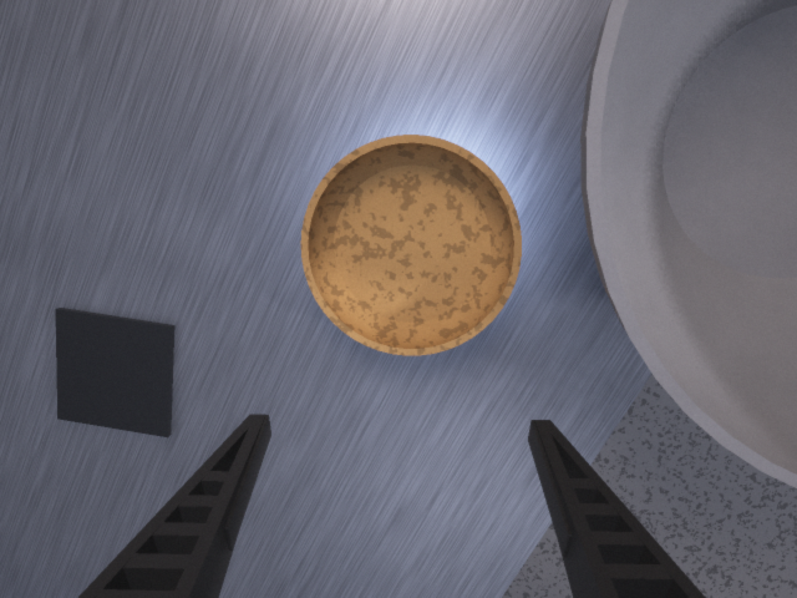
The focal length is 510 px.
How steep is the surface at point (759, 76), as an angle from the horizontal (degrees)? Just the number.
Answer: 0
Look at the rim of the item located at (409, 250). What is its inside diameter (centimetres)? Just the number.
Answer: 6.6
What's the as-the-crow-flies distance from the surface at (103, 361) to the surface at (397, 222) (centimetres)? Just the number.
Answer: 12.6
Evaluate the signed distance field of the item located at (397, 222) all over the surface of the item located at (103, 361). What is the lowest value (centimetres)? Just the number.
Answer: 6.0
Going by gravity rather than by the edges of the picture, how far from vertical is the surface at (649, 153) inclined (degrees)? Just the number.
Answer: 42
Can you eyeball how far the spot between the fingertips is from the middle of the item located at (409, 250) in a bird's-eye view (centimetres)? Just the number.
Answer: 4.3
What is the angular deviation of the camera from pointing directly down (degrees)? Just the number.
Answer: 13
